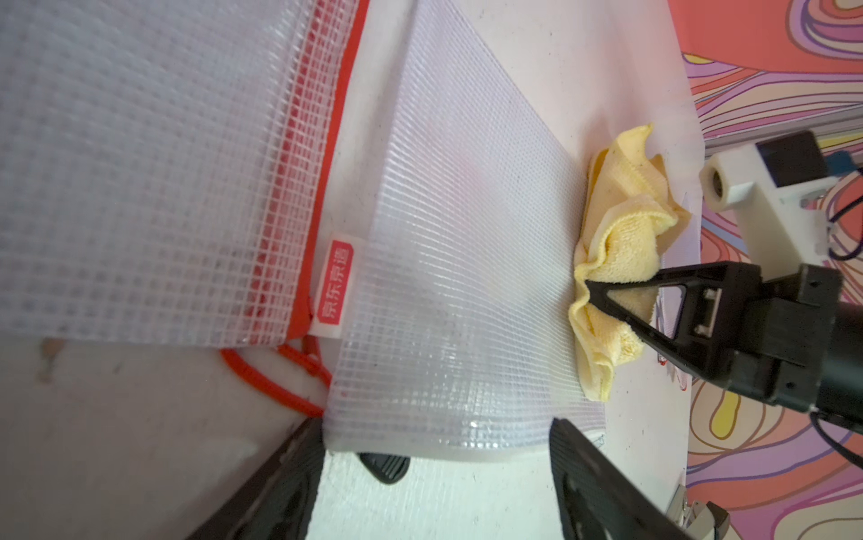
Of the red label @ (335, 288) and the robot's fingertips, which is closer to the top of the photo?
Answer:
The red label @ (335, 288)
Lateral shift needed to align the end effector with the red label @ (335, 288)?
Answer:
Left by 3.2 centimeters
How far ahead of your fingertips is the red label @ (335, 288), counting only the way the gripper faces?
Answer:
2.3 centimeters
